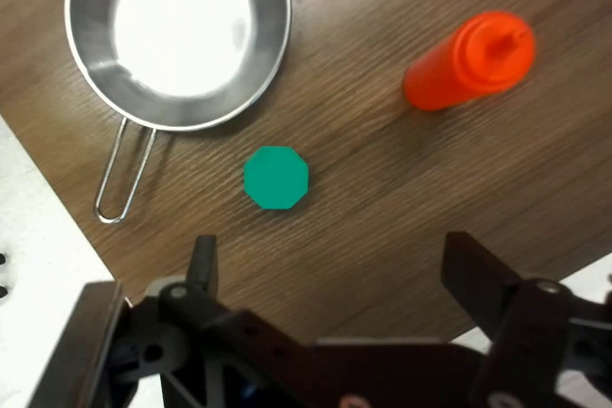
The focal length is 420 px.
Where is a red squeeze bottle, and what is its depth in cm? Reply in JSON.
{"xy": [470, 63], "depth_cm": 18.0}
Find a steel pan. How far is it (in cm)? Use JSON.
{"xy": [178, 59], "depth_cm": 27.8}
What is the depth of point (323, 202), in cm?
28.5
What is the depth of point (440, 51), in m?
0.204
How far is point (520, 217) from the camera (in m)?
0.280
